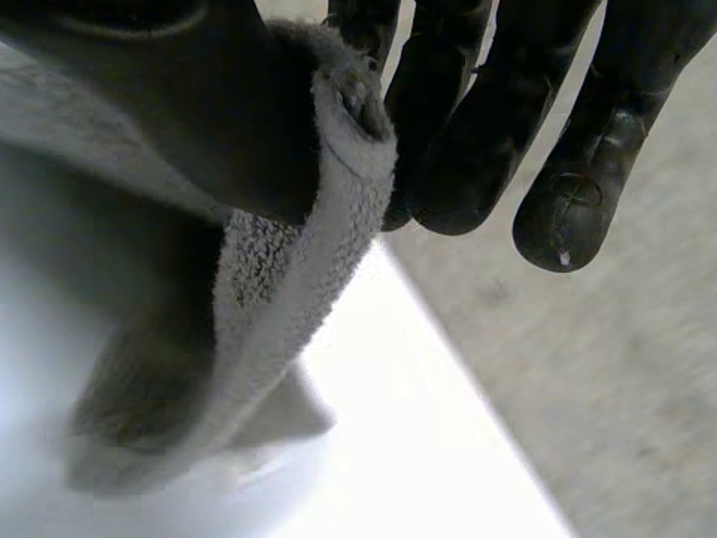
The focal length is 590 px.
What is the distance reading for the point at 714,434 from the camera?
508 mm

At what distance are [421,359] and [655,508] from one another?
25.9 cm

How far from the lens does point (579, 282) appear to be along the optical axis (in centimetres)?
55.8

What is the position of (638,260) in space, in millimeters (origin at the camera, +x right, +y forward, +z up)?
(257, 531, 8)

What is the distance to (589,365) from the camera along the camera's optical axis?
558 mm

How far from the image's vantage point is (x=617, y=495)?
1.809ft

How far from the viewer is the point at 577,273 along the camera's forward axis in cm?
55.9

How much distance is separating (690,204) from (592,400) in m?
0.20

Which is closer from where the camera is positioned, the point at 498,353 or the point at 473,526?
the point at 473,526

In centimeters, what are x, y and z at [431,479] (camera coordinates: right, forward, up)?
(5.6, 44.4, -16.0)

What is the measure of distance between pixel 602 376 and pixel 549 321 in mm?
72

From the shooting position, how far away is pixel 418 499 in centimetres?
41.4

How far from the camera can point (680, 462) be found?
1.714 feet

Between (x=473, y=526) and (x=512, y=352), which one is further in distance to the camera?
(x=512, y=352)

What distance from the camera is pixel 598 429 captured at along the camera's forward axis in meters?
0.56

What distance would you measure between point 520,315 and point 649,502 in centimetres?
21.1

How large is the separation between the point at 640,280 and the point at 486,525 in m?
0.26

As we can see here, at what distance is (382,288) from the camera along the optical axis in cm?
58.5

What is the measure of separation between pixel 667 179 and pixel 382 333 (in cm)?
28.9

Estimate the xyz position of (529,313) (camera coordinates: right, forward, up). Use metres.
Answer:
(0.172, 0.583, -0.045)
